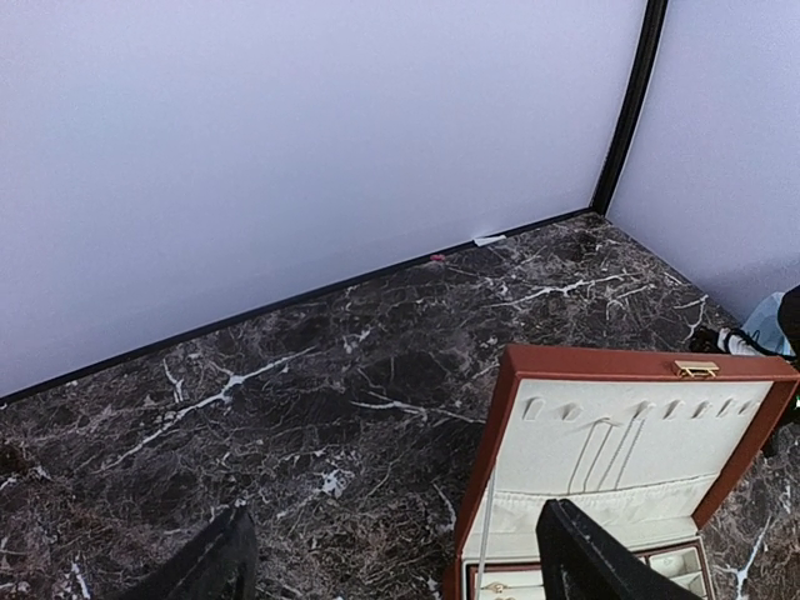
right of the claw: the cream-lined reddish-brown box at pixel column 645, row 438? True or false?
True
if the hand moves 8 cm straight ahead, does it still fall short of the cream-lined reddish-brown box
True or false?
True
